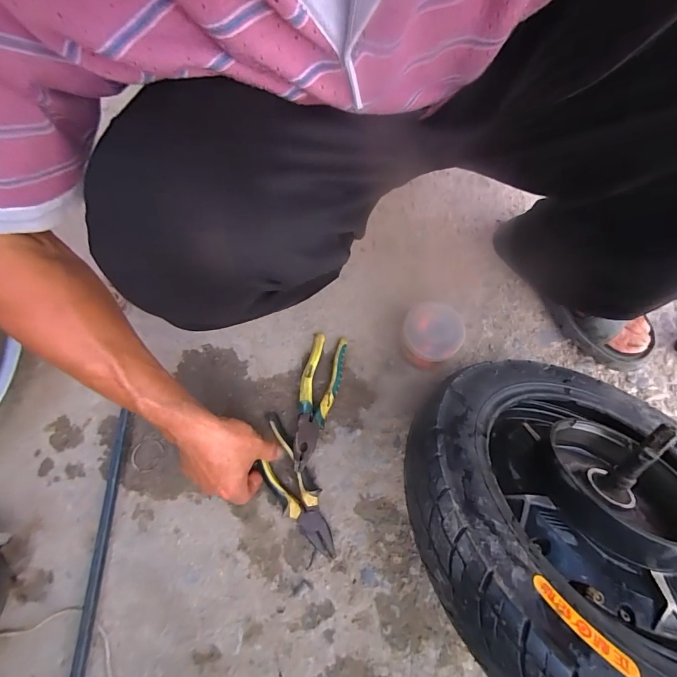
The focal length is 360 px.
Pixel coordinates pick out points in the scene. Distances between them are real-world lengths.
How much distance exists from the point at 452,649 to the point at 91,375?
1.635 feet

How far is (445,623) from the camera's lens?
17.19 inches

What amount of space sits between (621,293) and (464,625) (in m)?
0.347

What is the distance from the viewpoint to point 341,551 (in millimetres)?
464

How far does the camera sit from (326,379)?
1.787ft

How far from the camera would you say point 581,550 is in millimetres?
306

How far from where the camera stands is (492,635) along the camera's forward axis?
24.2cm

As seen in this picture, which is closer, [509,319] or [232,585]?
[232,585]

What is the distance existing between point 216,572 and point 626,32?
64.9 centimetres

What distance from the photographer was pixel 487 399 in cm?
40.3

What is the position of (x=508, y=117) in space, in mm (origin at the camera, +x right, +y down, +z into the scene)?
(155, -202, 332)

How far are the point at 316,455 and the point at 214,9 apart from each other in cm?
45.9

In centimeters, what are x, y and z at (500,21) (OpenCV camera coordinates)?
(9.3, -18.2, 20.9)

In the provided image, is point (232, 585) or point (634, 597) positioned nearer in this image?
point (634, 597)

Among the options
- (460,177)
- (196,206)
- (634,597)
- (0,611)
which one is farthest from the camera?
(460,177)

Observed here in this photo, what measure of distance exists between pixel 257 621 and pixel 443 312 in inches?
18.47

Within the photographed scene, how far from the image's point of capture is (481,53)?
0.776ft

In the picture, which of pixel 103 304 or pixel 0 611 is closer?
pixel 103 304

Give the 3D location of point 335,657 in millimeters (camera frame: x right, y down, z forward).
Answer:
(-4, 374, 426)

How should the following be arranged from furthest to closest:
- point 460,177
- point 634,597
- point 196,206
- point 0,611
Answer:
point 460,177 → point 0,611 → point 634,597 → point 196,206

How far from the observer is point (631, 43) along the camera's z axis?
0.253m

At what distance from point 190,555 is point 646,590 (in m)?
0.474

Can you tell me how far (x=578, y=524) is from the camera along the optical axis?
0.316 m
